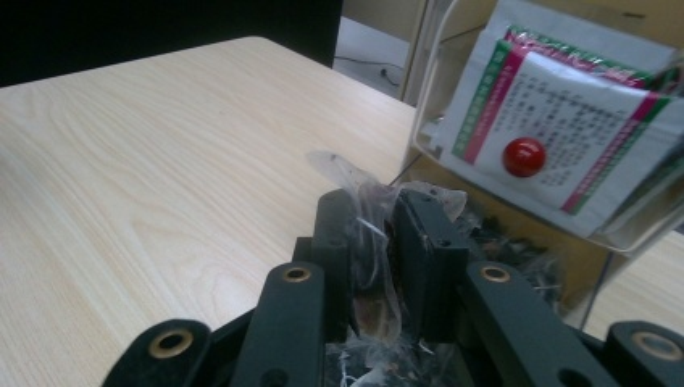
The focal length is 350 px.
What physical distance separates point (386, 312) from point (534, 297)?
0.04 m

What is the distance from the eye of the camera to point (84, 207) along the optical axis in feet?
0.91

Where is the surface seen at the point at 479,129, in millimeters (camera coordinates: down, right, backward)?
(-30, 66, -166)

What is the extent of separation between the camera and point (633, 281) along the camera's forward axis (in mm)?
288

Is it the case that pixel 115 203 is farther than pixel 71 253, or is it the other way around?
pixel 115 203

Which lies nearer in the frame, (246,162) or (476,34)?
(476,34)

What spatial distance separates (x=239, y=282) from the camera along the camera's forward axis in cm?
24.3

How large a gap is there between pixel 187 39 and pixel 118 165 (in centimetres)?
73.5

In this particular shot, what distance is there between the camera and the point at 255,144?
36.2 cm

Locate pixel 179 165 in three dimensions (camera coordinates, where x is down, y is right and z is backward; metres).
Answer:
(-0.026, -0.150, -0.325)

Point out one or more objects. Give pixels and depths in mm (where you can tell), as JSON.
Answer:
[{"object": "clear packet", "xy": [367, 234]}, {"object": "red knob", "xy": [525, 155], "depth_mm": 147}]

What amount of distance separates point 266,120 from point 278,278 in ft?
1.15

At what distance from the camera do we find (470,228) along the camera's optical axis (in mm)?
218

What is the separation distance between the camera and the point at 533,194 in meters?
0.16

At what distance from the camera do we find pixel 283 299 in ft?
0.21

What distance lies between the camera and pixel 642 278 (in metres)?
0.29

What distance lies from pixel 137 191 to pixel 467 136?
266 millimetres

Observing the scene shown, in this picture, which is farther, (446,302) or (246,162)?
(246,162)
